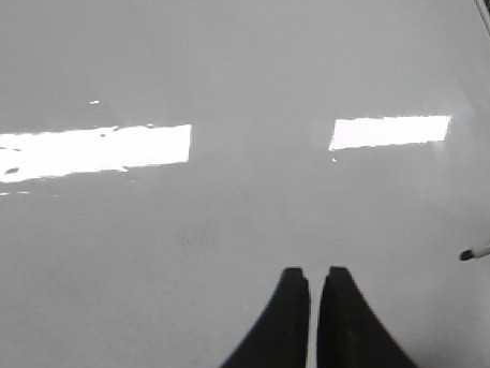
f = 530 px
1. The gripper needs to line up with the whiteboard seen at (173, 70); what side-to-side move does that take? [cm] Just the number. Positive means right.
-8
